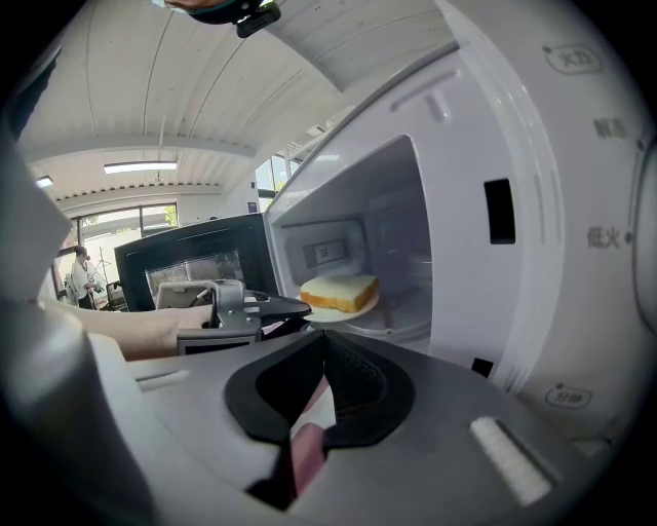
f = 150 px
Query: Out of the point at (219, 251) and the point at (349, 309), which one is the farther away?
Result: The point at (219, 251) is more distant.
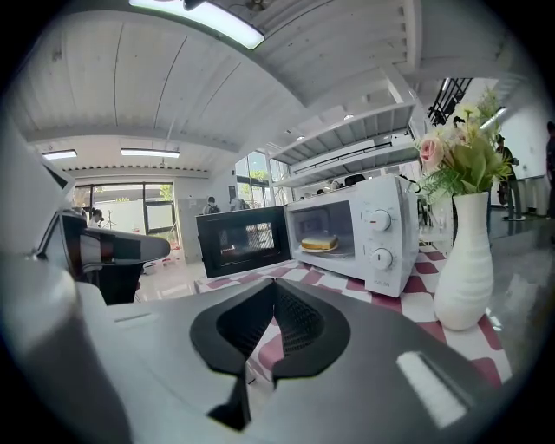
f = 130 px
Query: Out of the point at (256, 103) and the point at (225, 176), which one is the farther away?
Result: The point at (225, 176) is more distant.
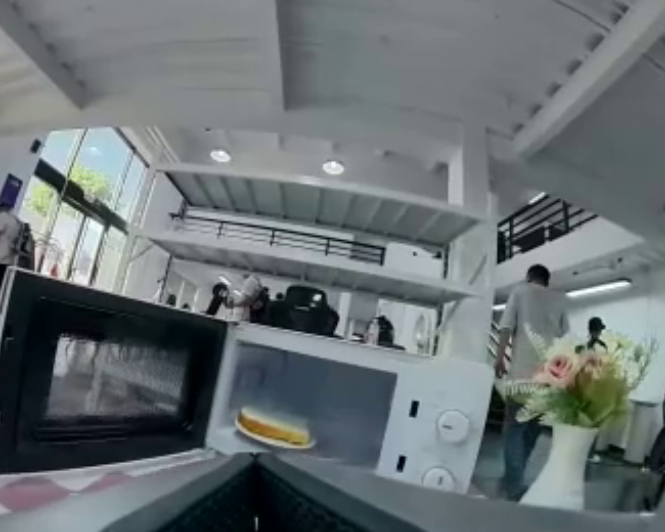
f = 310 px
Query: Out of the point at (463, 52) and the point at (93, 363), which one is the farther away?
Result: The point at (463, 52) is more distant.
